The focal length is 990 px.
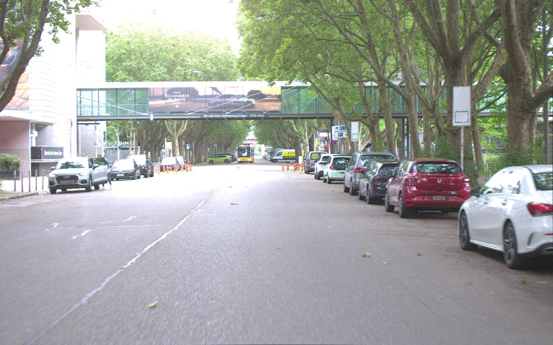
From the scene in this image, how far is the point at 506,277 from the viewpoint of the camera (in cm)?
1281

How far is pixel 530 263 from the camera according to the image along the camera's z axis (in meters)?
13.2

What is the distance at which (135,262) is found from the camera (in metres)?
14.0

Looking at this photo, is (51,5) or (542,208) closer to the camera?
(542,208)

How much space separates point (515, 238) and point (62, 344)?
7.68 metres

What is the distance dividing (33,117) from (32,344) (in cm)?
6374

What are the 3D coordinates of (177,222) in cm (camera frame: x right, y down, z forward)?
(-219, 120, 2217)

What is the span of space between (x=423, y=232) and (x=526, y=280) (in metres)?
7.98

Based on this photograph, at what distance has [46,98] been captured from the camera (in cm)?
7561

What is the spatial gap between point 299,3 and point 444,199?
28274mm

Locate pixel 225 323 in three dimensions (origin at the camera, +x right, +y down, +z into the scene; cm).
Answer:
(-44, 139, 897)

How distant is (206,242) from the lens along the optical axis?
1733 centimetres

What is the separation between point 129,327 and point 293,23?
49444 millimetres

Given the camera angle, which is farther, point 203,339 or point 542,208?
point 542,208

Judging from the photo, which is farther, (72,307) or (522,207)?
(522,207)

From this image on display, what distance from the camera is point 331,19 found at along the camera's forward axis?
52.9 metres

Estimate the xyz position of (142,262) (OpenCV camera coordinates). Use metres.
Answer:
(-1.87, 1.32, 13.98)

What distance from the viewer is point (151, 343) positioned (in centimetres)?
800

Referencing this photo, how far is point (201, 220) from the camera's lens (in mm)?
23054

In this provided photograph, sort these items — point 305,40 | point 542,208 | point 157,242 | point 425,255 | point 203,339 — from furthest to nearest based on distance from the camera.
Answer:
point 305,40
point 157,242
point 425,255
point 542,208
point 203,339

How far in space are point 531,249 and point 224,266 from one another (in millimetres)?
4164

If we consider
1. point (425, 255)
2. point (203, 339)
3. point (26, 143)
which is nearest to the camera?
point (203, 339)

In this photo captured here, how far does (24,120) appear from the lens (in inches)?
2936
